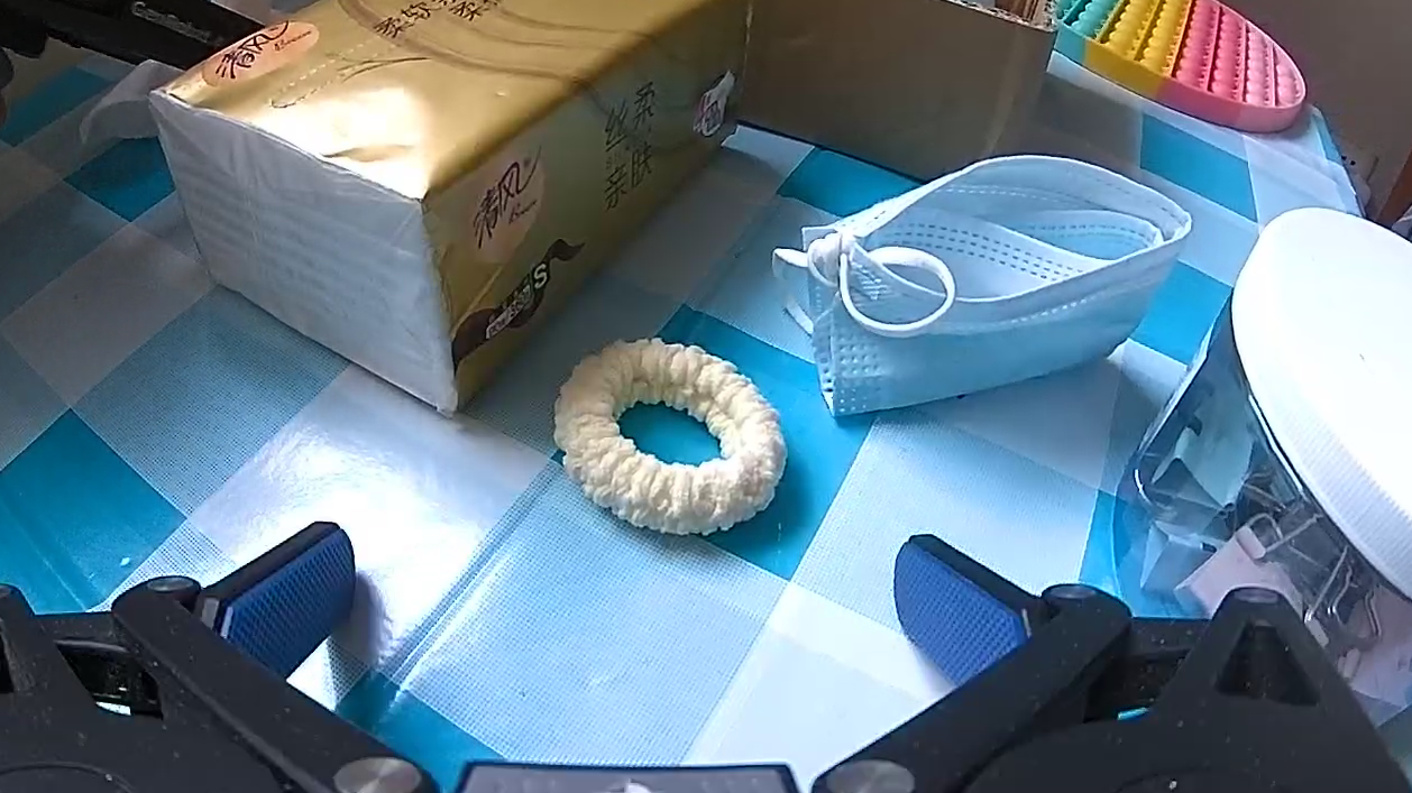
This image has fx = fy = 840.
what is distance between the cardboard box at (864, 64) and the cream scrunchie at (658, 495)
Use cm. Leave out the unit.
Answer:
15.1
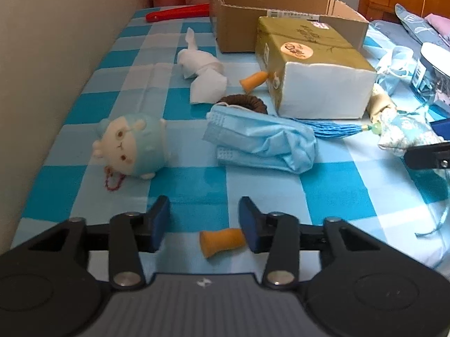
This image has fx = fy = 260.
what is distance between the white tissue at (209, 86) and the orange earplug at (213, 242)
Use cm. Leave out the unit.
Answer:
15.1
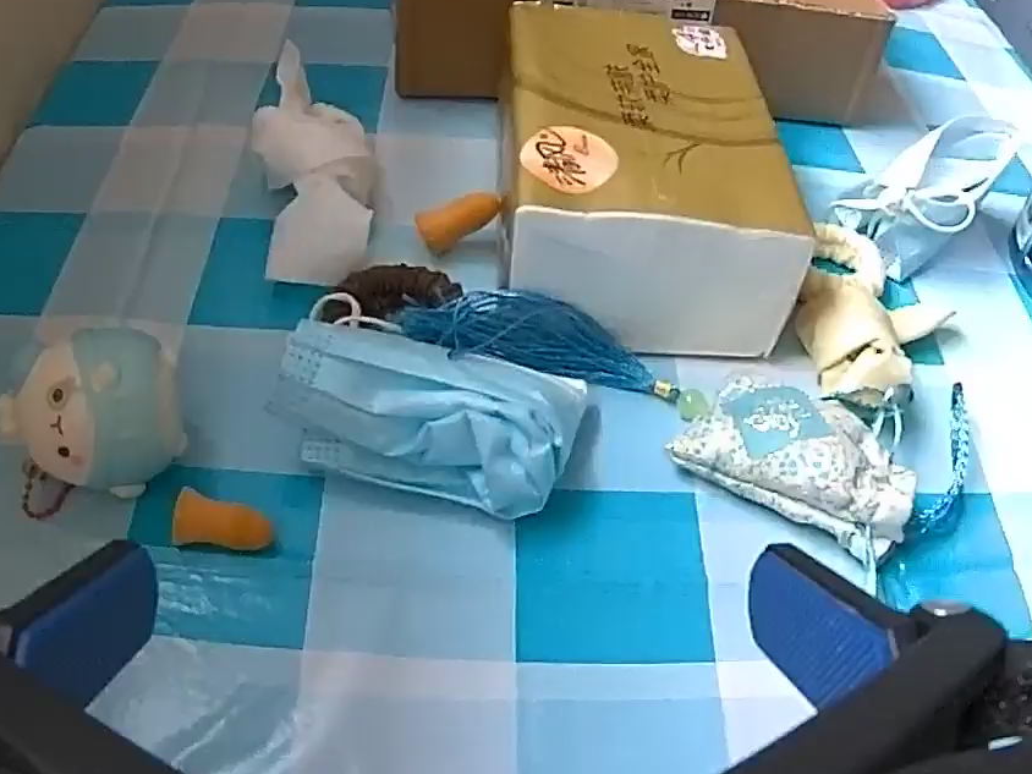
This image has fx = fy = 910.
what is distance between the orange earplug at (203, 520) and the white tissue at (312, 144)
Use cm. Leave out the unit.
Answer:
14.7
